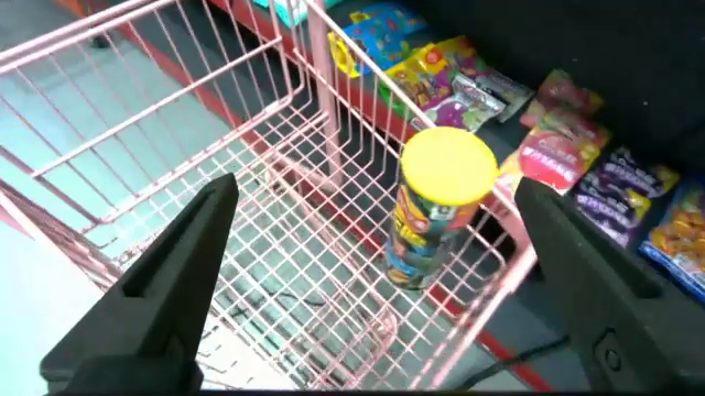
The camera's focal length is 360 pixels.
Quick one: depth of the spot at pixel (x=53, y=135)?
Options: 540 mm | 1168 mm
1168 mm
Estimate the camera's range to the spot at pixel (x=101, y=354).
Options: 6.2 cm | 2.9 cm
6.2 cm
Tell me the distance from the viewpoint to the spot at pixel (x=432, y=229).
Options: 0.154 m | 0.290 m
0.290 m
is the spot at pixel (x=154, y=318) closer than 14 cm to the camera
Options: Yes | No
Yes
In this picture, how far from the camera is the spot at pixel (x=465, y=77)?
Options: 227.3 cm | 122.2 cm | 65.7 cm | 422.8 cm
65.7 cm
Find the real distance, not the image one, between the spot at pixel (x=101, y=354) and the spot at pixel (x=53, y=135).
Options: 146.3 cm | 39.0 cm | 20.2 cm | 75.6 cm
146.3 cm
